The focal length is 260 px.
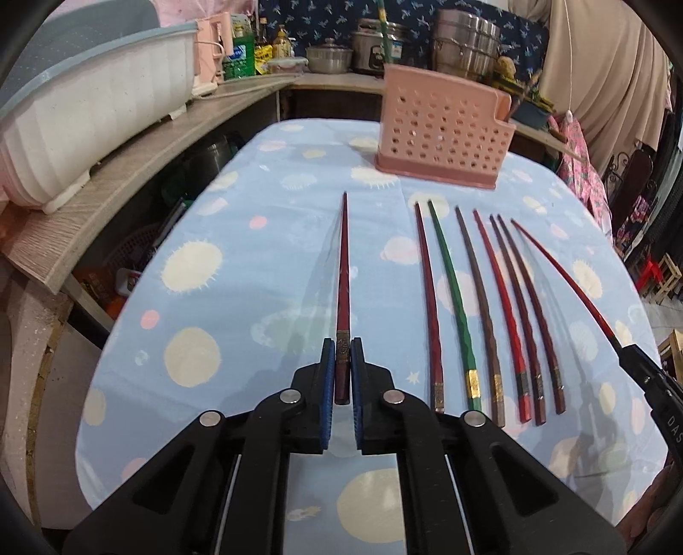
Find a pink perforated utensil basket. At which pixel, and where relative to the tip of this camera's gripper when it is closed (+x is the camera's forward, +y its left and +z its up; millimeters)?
(444,132), offset (143, -127, 213)

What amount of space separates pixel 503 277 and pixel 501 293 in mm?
24

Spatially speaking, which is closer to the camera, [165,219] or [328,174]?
[328,174]

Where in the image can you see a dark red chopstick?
(342, 273)

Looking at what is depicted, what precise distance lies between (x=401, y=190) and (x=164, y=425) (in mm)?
327

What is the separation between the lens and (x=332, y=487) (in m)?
0.115

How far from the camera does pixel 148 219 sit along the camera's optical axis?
0.553 m

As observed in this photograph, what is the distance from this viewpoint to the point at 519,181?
363 millimetres

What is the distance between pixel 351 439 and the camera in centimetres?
13.5

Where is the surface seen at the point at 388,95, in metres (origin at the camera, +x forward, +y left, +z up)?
(0.253, -0.054, 0.214)

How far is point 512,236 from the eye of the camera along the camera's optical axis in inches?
10.25

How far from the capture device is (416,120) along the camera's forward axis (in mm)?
268

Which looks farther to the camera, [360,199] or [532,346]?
[360,199]

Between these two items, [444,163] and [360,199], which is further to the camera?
[444,163]

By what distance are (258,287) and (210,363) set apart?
0.072 meters

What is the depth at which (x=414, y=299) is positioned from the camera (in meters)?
0.201

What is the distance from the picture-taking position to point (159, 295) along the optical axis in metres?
0.190

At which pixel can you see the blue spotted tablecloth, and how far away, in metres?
(256, 265), 0.216 metres

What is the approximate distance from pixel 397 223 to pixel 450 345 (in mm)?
134

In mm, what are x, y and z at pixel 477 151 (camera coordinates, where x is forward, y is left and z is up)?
(287, -179, 166)

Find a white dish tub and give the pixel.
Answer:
[86,111]
